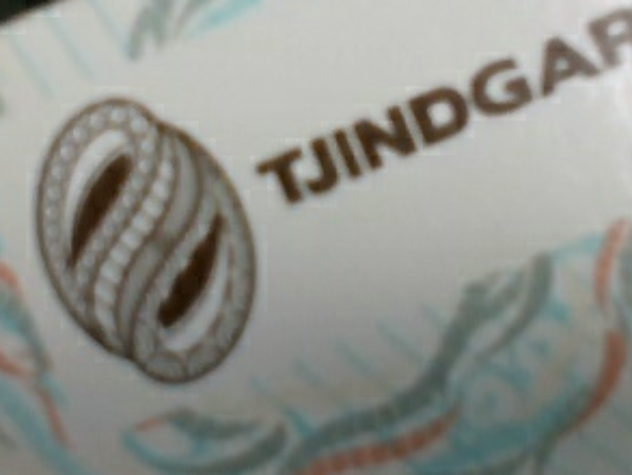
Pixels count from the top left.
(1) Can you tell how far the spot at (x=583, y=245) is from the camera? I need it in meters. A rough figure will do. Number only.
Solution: 0.09
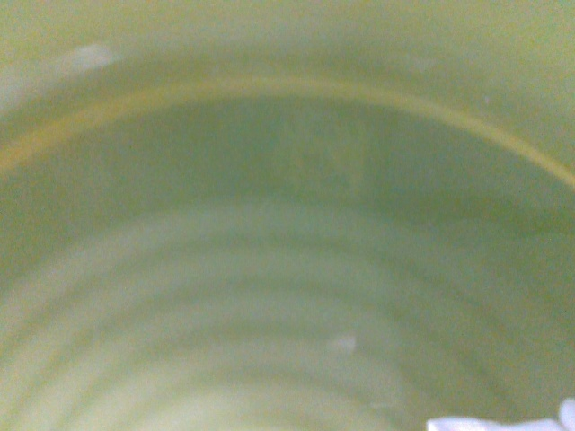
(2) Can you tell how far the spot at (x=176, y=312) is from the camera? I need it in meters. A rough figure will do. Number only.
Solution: 0.08
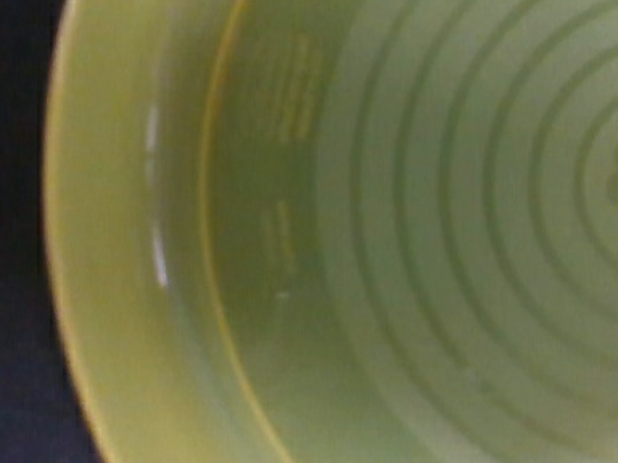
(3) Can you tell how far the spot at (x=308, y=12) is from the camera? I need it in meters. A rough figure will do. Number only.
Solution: 0.15
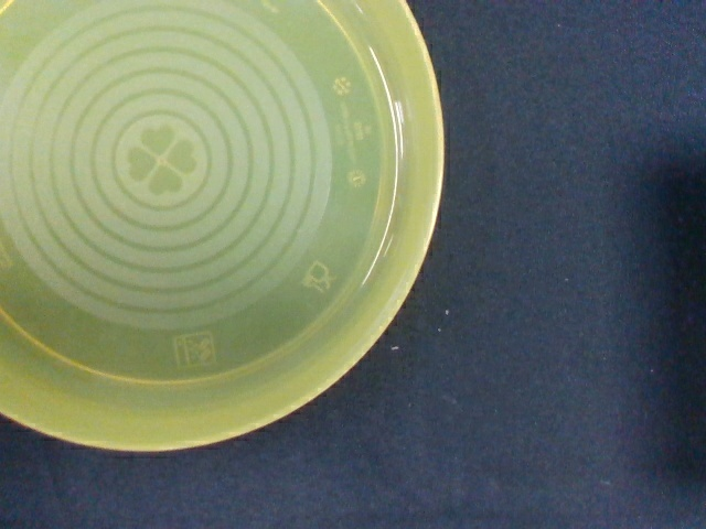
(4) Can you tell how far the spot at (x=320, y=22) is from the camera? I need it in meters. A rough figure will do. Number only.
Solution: 0.22
